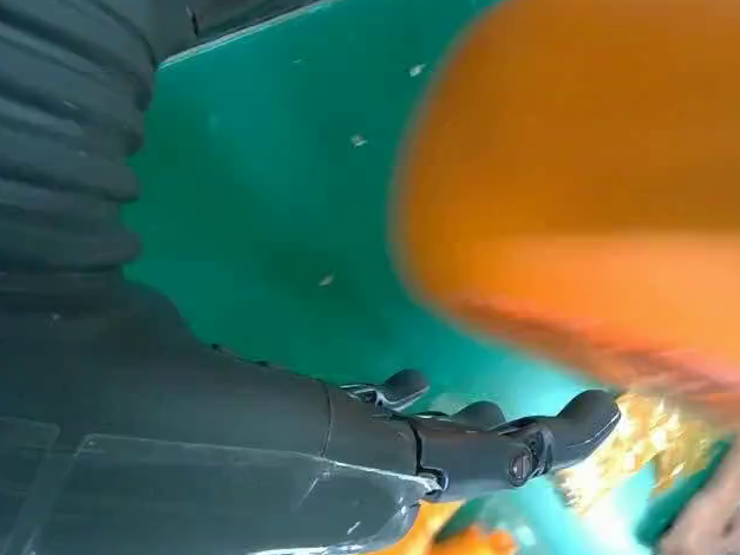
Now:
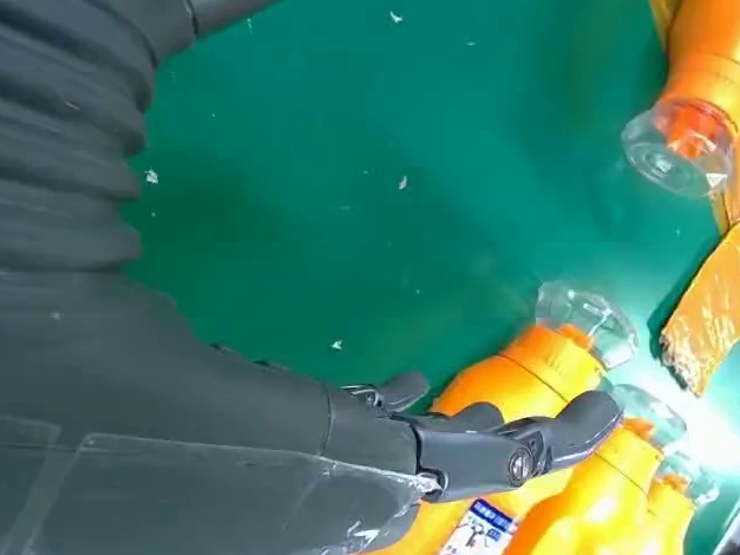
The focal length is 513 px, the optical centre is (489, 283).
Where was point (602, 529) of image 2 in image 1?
out of view
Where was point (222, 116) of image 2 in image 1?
[161, 193]
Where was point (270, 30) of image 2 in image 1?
[232, 131]
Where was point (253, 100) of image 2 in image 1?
[196, 186]
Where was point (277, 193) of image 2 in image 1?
[197, 267]
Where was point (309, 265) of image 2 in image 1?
[210, 333]
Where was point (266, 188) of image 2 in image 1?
[186, 261]
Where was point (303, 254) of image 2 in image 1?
[206, 323]
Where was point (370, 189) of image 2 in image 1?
[291, 279]
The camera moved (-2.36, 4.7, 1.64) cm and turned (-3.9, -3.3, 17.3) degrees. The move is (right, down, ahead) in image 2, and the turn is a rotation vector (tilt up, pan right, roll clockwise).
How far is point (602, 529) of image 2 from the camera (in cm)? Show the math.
In image 1: out of view, so can't triangulate
Depth ~ 31.6 cm
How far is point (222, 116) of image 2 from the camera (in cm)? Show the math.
In image 1: (161, 193)
Lens distortion: small
With the camera's turn undone = (161, 193) rotated by (3.9, 3.3, -17.3) degrees = (182, 256)
Shift in y = 256 - 116 = 140 px
Pixels from centre = 256 - 283 = -27 px
Depth = (focal length * move down - pixels from centre * move ahead) / shift = (513 * 4.7 - (-27) * 1.64) / 140 = (2411.1 - (-44.28)) / 140 = 2455.38 / 140 = 17.5 cm
